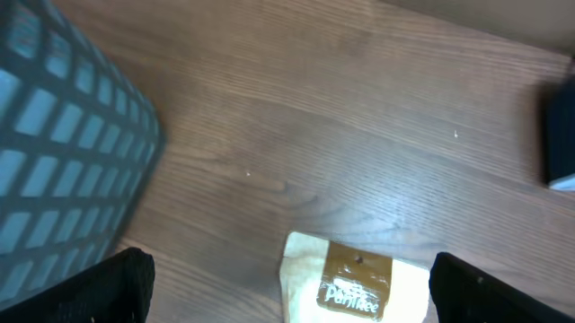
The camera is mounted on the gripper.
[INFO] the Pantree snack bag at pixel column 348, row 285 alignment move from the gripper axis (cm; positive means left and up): [-6, -16]
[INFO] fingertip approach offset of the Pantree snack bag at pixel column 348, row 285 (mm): 134
